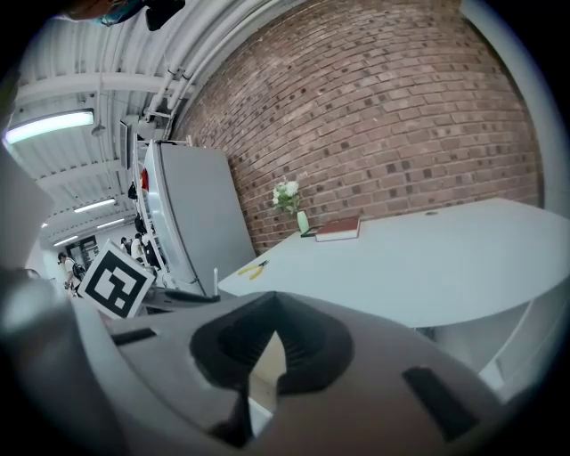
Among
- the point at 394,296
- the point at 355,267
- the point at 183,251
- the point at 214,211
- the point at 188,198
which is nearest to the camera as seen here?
the point at 394,296

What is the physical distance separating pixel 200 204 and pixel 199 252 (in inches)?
11.08

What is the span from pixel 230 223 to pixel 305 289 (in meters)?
0.74

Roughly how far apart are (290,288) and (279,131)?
0.84 metres

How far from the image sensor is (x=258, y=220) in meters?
1.00

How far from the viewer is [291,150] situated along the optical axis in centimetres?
72.1

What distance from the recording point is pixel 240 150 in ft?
2.98

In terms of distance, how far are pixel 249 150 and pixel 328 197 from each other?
2.092ft

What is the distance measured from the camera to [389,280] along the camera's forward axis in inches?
8.14

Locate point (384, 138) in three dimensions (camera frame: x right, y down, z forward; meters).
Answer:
(0.480, -0.413, 0.469)

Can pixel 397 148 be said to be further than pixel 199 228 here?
No

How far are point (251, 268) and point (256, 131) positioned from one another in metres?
0.87

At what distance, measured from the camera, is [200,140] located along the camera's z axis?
3.673ft

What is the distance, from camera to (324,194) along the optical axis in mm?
705

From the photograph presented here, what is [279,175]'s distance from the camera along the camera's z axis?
2.659ft

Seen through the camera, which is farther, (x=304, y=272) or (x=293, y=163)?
(x=293, y=163)

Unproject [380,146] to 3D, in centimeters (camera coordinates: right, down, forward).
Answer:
(46.5, -37.7, 49.0)

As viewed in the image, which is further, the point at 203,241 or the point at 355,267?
the point at 203,241

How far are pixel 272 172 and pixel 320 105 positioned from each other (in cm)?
48.0

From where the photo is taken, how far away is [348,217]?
0.66 metres

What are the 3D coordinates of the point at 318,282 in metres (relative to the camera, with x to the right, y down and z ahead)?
(0.083, 0.128, 0.286)

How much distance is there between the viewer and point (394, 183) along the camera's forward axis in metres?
0.51

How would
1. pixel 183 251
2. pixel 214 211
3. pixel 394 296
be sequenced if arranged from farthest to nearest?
pixel 214 211 > pixel 183 251 > pixel 394 296
